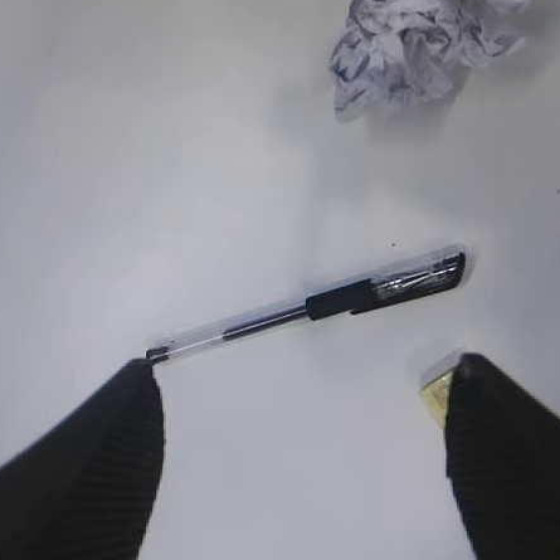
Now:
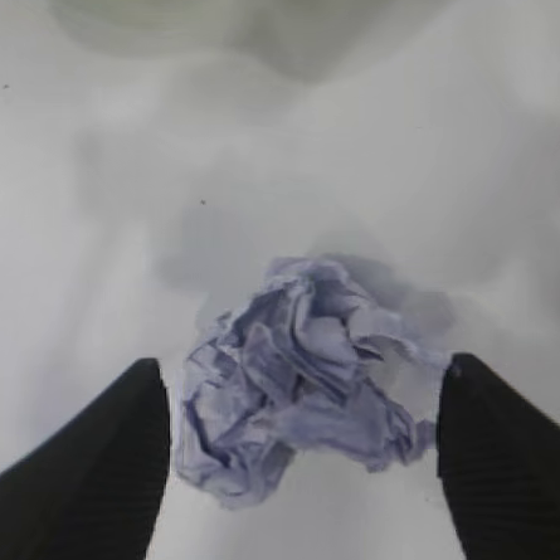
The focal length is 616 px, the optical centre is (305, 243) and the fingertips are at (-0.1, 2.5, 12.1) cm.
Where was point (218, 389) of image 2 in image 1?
[350, 48]
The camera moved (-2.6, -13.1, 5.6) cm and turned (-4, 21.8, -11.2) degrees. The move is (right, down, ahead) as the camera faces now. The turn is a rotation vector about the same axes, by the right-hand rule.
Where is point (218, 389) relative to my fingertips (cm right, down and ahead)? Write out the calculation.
In image 1: (350, 48)
Lens distortion: small
Without the rotation = (350, 48) rotated by (4, -21.8, 11.2) degrees = (154, -19)
Shift in y = -19 − 389 = -408 px
Pixels from centre = -19 − 243 = -262 px
Depth = (focal length × move down − pixels from centre × move ahead) / shift = (616 × (-13.1) − (-262) × 5.6) / (-408) = (-8069.6 − (-1467.2)) / (-408) = -6602.4 / (-408) = 16.2 cm
Right of the camera = (x − centre x) × depth / focal length = (218 − 305) × 16.2 / 616 = -2.3 cm
Down from the camera = (y − centre y) × depth / focal length = (389 − 243) × 16.2 / 616 = 3.8 cm
From the fingertips = (right, down, depth) − fingertips = (-2.3, 3.8, 16.2) − (-0.1, 2.5, 12.1) = (-2.2, 1.3, 4.1) cm
Is that point where the fingertips would close? no
